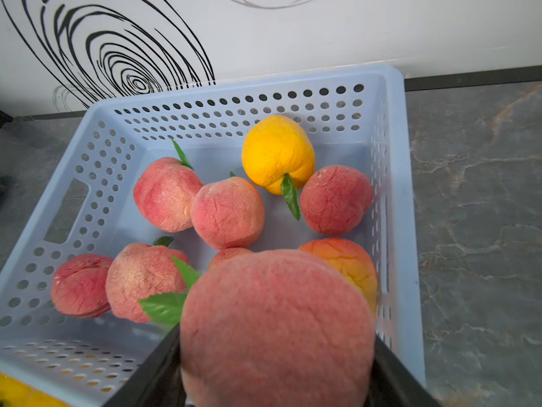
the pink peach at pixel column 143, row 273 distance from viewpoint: 19.7 centimeters
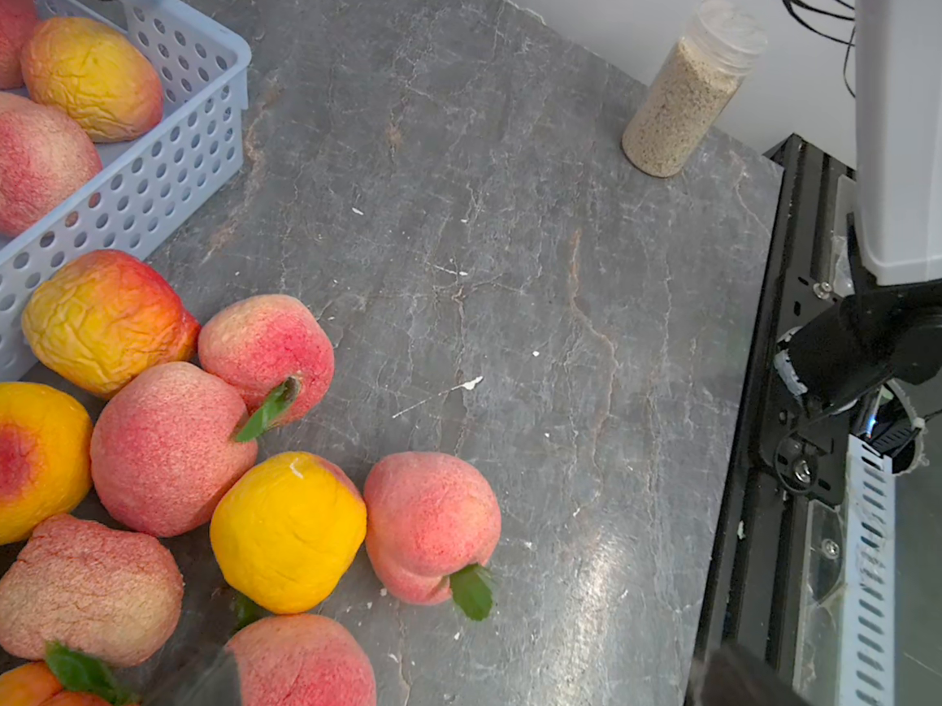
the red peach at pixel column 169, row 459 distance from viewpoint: 23.3 centimeters
